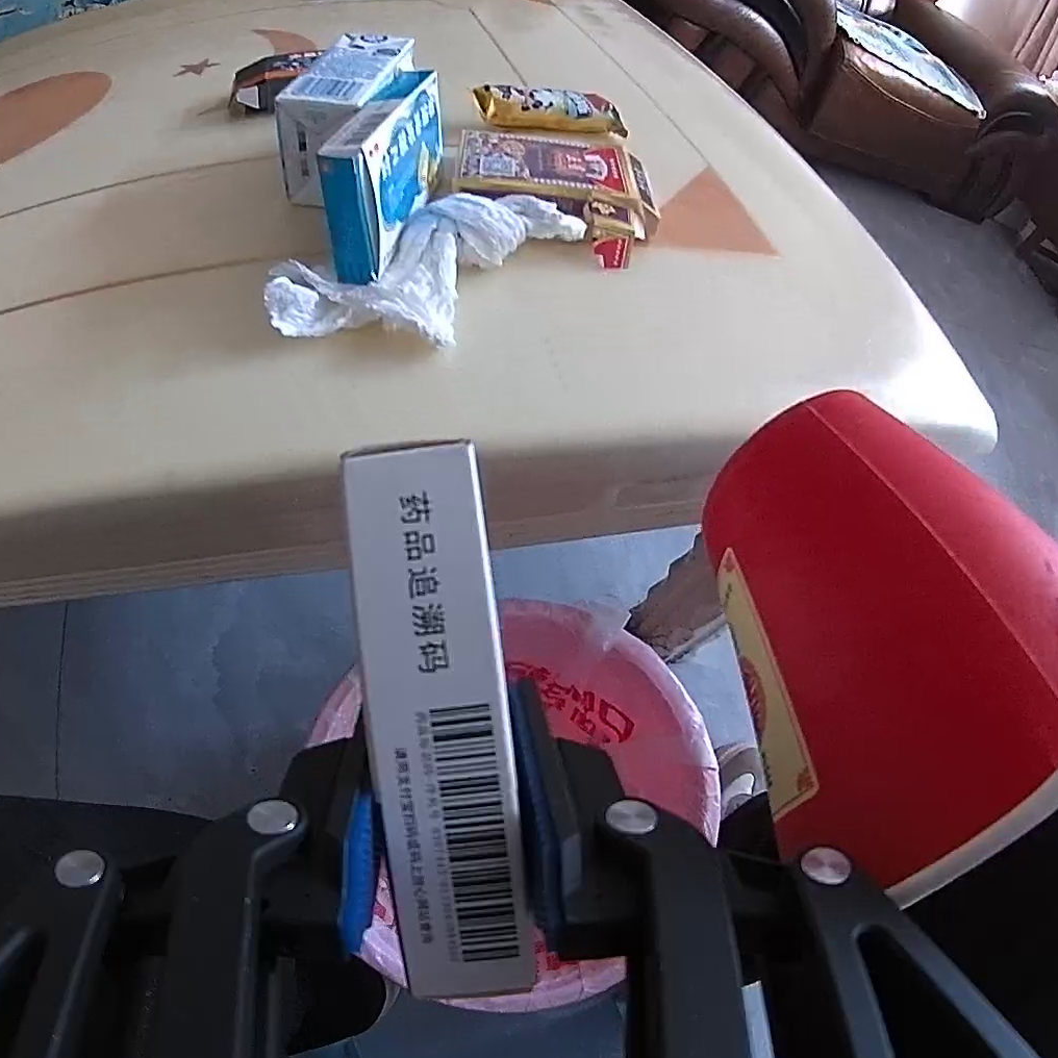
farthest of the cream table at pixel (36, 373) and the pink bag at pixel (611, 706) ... the pink bag
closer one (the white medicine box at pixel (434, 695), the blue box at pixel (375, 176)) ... the white medicine box
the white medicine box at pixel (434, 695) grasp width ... 0.020 m
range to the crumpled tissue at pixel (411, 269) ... 0.240 m
